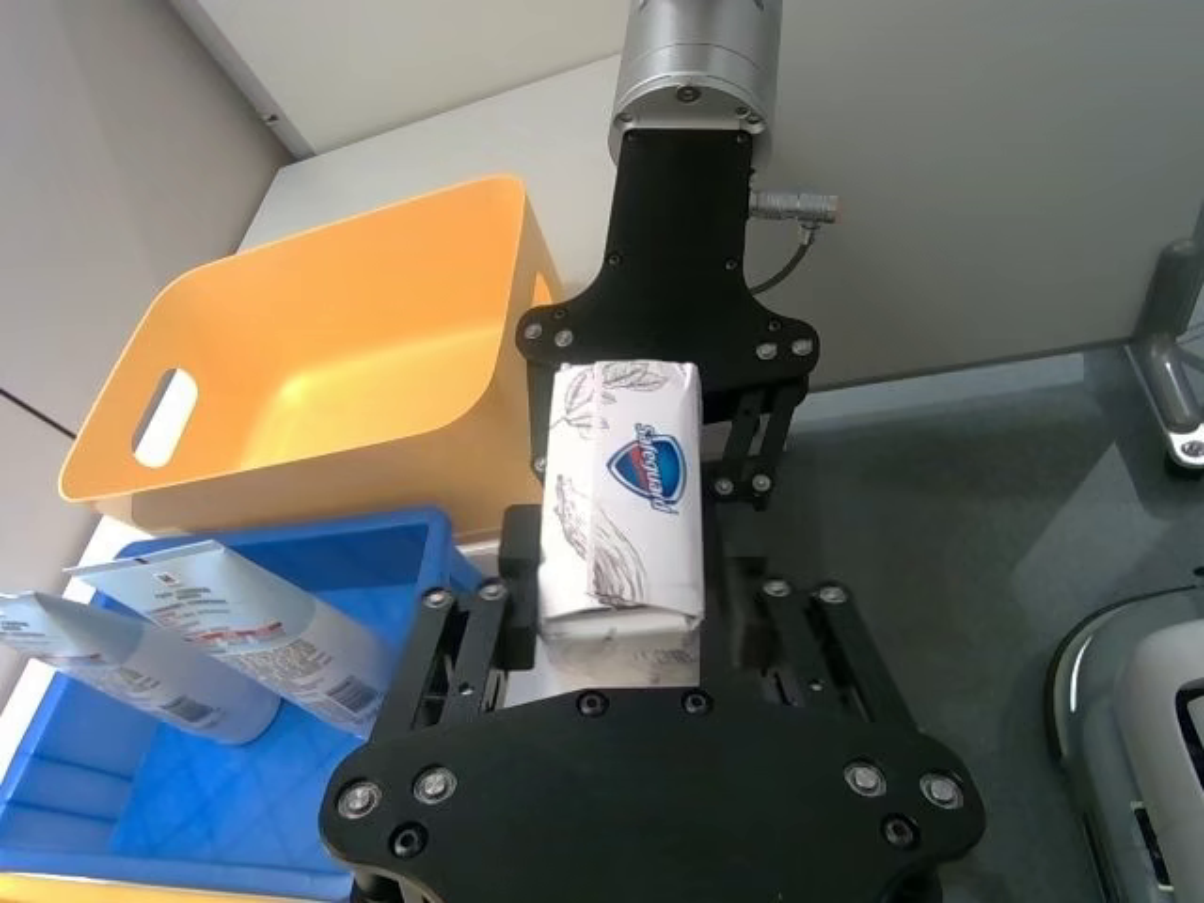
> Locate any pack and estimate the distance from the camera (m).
(x=625, y=493), 0.150 m
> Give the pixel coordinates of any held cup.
not found
